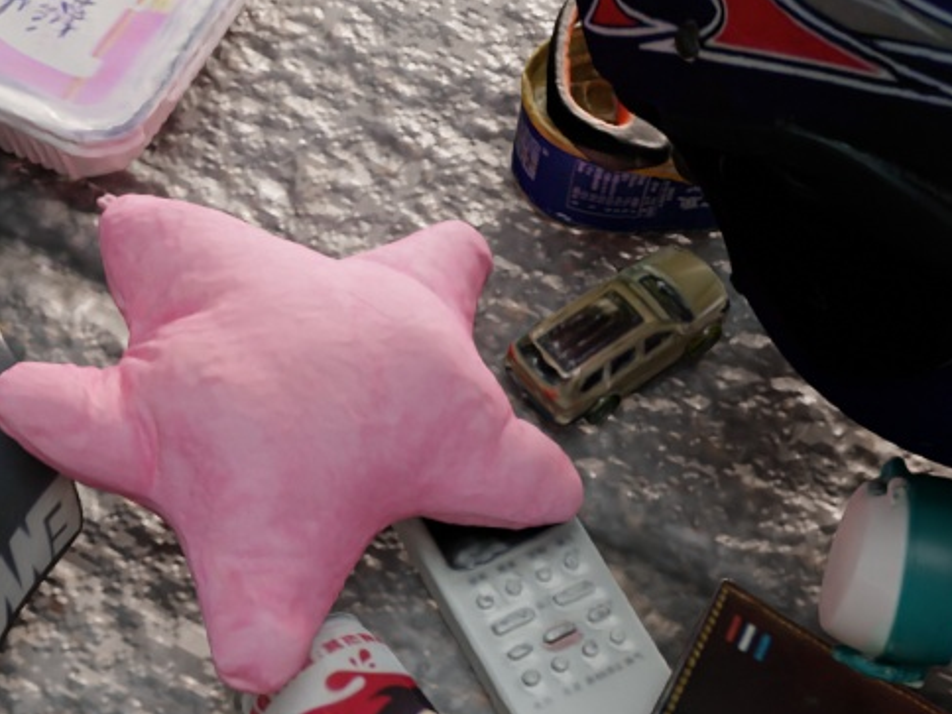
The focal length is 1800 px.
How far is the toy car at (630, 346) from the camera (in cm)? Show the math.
Endpoints: (524, 395), (719, 275)
Physical span ≈ 8.4 cm
Span in pixels = sqrt((719 - 524)^2 + (395 - 275)^2) = 229 px
Distance from the camera = focal length * physical span / span in pixels = 1800 * 8.4 / 229 = 66.0 cm
